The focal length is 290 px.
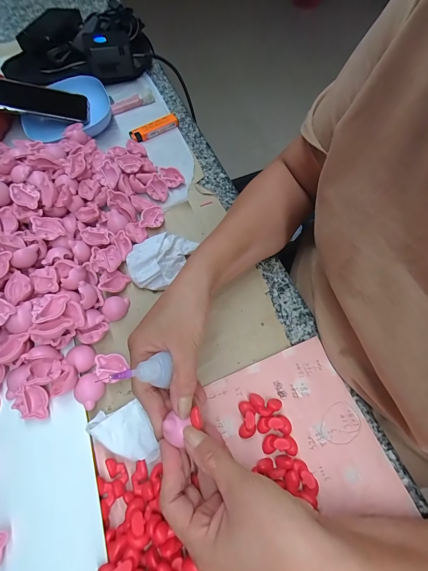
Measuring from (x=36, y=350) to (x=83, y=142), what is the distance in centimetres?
31.0

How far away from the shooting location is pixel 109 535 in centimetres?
24.4

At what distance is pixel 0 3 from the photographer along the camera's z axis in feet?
2.35

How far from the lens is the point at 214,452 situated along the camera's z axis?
0.728 ft

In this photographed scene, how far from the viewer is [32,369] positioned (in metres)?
0.28

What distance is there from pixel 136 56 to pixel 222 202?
13.59 inches

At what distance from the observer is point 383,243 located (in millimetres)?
222

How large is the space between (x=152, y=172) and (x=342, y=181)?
0.27 m

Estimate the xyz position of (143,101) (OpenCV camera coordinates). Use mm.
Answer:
(-123, -320, 488)

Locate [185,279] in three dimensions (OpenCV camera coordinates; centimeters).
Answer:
(-2.7, -0.7, 27.4)

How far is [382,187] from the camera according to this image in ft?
0.69

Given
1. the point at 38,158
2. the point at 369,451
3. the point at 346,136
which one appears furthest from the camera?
the point at 38,158

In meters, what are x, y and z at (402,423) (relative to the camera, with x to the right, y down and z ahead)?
(0.164, 0.119, 0.254)

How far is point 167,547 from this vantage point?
23.3 centimetres

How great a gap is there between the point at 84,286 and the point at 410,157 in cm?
30.7

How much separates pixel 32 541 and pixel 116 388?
13.1 cm

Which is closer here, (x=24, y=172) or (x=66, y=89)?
(x=24, y=172)

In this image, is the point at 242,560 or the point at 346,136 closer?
the point at 242,560

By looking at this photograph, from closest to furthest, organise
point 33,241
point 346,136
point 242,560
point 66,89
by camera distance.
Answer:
1. point 242,560
2. point 346,136
3. point 33,241
4. point 66,89

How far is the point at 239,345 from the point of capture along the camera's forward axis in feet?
1.05

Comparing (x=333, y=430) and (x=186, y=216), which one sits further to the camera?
(x=186, y=216)

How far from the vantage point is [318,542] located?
183 millimetres

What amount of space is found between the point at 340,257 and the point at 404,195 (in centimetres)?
7.2
